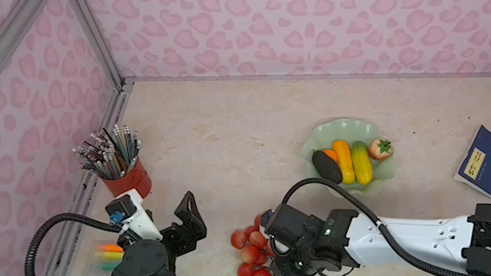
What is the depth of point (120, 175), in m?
0.885
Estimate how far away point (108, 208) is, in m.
0.601
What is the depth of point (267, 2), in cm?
107.4
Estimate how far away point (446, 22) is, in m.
1.123
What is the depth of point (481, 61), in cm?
123.8
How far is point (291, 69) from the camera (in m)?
1.250
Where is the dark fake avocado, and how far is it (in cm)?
(322, 161), 99.0 cm
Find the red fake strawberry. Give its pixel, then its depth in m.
(380, 148), 0.964 m
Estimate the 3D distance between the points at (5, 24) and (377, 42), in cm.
89.9
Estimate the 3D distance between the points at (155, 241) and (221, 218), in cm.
40.4
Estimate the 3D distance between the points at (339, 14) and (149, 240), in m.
0.782
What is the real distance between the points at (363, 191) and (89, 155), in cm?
60.3
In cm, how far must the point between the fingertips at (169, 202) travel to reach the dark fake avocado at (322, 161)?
39.5
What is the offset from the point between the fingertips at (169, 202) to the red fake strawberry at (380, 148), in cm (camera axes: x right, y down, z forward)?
43.8, -7.7, 22.8
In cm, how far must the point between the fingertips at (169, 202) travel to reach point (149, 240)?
18.3
